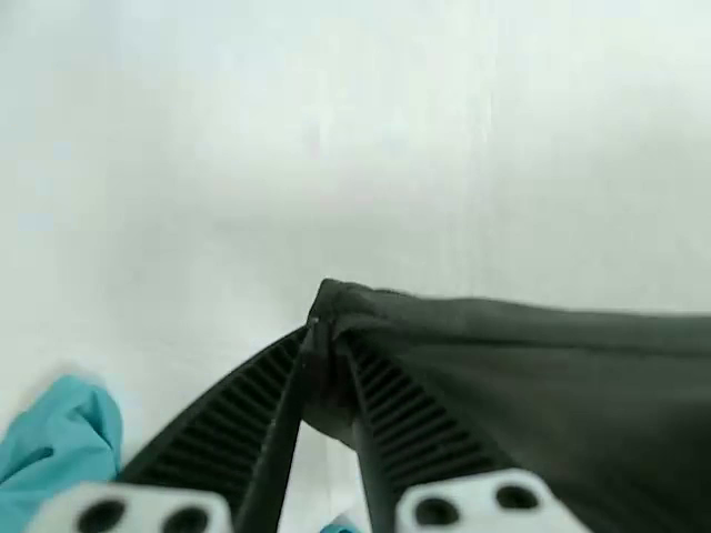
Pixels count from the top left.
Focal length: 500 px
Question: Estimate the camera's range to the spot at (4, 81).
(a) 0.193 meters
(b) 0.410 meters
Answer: b

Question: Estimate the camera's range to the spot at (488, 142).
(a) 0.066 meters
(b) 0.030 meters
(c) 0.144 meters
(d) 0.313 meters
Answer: d

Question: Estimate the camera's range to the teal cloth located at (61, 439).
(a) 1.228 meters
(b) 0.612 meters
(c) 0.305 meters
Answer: c

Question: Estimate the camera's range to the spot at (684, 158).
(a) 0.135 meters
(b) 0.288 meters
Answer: b

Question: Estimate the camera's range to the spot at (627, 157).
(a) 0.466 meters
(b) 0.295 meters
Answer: b

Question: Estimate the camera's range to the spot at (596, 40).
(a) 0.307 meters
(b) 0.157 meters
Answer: a

